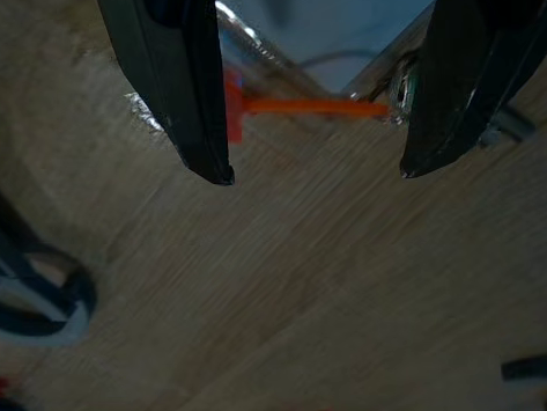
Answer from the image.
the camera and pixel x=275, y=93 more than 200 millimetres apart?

no

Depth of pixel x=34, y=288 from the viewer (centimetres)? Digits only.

20.2

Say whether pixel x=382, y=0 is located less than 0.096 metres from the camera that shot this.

no

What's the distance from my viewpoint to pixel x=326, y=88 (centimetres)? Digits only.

15.5

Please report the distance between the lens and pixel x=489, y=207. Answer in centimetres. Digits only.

18.6

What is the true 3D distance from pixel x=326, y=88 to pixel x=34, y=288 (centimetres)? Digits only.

15.3

